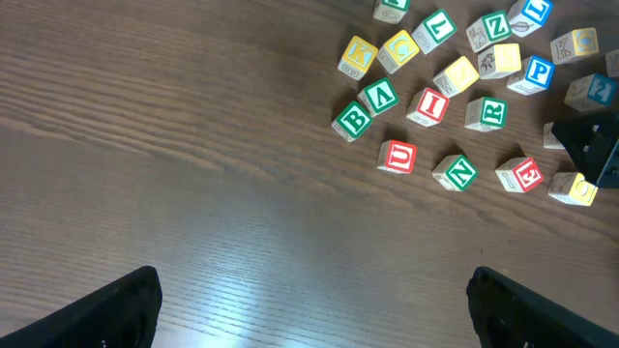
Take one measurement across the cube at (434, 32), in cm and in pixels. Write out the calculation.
True span ≈ 3.1 cm
Edges: (425, 19), (442, 42)
Apparent span = sqrt((442 - 425)^2 + (42 - 19)^2) = 29 px
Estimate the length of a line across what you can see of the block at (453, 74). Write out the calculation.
True span ≈ 3.1 cm
Edges: (448, 66), (464, 89)
Apparent span = sqrt((464 - 448)^2 + (89 - 66)^2) = 28 px
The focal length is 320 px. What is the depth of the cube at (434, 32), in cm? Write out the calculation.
Distance from the camera = focal length * true span / apparent span = 320 * 3.1 / 29 = 34.2 cm
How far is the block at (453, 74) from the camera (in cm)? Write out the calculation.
Distance from the camera = focal length * true span / apparent span = 320 * 3.1 / 28 = 35.4 cm
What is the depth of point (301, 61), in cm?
35.5
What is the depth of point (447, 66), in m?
0.370
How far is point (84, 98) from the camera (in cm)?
33.3
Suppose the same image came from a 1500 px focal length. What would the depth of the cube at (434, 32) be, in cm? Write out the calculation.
Distance from the camera = focal length * true span / apparent span = 1500 * 3.1 / 29 = 160.3 cm
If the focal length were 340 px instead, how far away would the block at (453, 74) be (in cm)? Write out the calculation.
Distance from the camera = focal length * true span / apparent span = 340 * 3.1 / 28 = 37.6 cm
